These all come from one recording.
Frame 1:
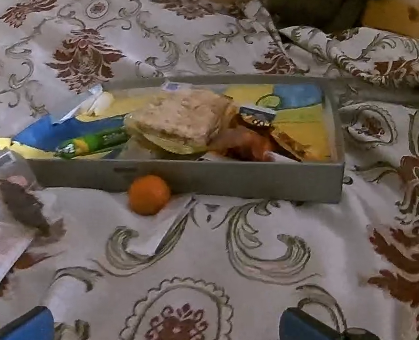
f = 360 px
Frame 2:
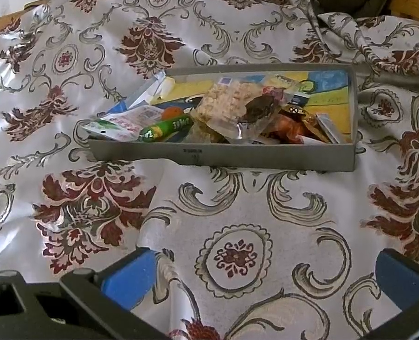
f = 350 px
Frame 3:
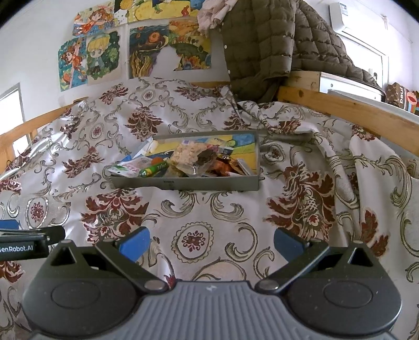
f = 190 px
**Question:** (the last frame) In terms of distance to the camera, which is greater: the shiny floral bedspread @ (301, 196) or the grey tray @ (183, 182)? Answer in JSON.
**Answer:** {"value": "grey tray"}

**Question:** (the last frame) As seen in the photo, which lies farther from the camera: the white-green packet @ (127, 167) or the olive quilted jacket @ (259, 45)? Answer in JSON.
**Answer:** {"value": "olive quilted jacket"}

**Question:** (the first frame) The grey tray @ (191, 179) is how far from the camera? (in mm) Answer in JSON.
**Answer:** {"value_mm": 287}

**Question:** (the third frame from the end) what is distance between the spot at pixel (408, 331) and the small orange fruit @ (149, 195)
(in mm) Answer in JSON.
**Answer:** {"value_mm": 210}

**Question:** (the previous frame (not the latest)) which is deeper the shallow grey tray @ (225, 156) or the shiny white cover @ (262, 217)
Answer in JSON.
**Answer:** {"value": "shallow grey tray"}

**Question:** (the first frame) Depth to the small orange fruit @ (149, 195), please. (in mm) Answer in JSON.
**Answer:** {"value_mm": 278}

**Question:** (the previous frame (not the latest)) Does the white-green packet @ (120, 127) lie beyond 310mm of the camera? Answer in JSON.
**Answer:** {"value": true}

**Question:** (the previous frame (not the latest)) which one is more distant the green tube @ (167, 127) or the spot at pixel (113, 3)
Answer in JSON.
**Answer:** {"value": "spot at pixel (113, 3)"}

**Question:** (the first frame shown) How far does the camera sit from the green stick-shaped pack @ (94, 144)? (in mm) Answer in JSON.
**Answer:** {"value_mm": 335}

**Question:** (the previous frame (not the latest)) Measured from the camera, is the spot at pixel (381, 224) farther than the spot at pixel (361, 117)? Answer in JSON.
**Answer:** {"value": false}

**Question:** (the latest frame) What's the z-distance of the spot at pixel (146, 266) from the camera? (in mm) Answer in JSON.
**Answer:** {"value_mm": 245}

